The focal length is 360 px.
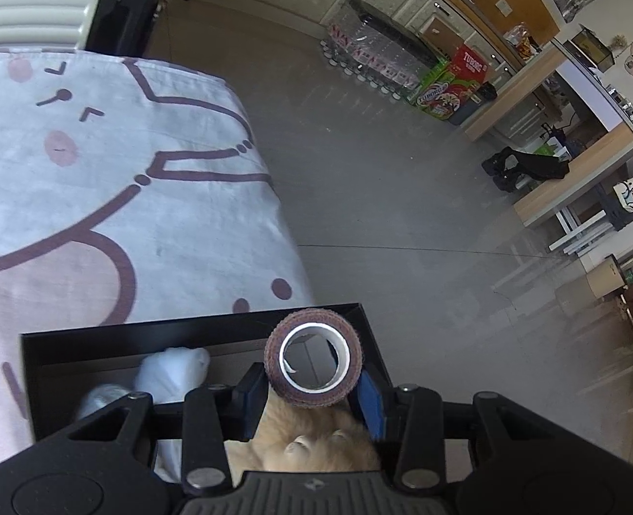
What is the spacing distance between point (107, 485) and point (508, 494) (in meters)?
0.073

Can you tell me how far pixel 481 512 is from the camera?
4.5 cm

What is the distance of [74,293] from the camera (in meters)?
0.197

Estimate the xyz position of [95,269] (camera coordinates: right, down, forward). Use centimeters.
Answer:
(-14.9, 0.5, 21.4)

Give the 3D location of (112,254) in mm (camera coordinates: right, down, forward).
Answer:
(-142, -5, 227)

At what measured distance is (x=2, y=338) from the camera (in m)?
0.152

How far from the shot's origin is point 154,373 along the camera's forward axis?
208mm

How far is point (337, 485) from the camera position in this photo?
0.186 feet

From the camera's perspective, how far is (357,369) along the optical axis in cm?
12.4

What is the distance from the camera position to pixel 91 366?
0.634 feet

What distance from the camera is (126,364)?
210 millimetres

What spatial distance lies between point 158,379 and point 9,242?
14.1 cm

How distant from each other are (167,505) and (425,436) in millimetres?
56

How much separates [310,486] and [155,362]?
7.49 inches

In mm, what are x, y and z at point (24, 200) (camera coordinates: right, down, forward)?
(-208, -46, 198)

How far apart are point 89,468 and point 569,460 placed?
99mm

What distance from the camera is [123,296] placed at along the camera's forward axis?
219 mm

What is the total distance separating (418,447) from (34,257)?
0.244 meters
